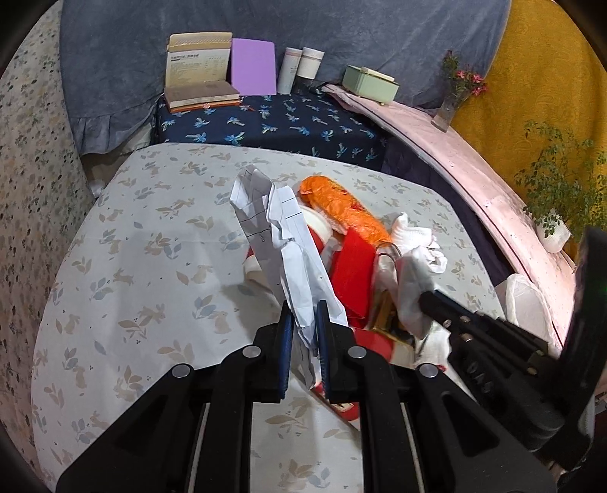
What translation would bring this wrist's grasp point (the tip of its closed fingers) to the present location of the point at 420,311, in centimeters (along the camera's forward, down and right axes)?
(4.2, 2.0, 9.7)

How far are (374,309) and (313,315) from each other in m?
0.126

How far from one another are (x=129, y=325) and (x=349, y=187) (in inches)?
14.30

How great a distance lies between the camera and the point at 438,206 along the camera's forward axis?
0.442 metres

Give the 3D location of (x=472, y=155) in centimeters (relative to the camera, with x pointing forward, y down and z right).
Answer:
(83.1, -42.8, 79.8)

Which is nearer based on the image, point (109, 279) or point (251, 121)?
point (109, 279)

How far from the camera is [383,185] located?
0.416m

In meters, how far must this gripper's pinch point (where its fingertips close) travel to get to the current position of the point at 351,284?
0.087

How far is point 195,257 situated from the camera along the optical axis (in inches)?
9.08

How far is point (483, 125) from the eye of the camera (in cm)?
82.3

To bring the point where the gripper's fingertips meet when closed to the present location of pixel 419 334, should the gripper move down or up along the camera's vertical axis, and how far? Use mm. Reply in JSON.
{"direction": "down", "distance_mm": 42}

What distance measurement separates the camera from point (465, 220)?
608 millimetres

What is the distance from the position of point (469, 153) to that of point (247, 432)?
48.31 inches

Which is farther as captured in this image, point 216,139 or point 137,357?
point 216,139

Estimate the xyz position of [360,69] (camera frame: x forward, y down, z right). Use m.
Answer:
(0.676, -0.664, 0.213)

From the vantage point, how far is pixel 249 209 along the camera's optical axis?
135 millimetres

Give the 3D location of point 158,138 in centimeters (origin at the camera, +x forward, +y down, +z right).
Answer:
(44.6, -26.3, -35.7)

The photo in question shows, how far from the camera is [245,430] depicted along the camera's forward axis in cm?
4.6

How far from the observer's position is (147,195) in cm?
26.8

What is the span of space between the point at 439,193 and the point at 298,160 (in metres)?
0.545

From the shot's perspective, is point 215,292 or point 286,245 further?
point 215,292

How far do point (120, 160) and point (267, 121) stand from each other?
538mm

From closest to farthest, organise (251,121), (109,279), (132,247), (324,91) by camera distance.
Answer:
(109,279), (132,247), (251,121), (324,91)

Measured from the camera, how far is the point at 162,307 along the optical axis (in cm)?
18.7

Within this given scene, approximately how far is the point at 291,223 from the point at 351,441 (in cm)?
19.6

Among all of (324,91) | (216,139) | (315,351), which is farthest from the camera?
(324,91)

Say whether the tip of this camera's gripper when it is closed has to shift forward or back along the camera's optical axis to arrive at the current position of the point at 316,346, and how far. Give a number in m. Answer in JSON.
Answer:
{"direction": "back", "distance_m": 0.019}
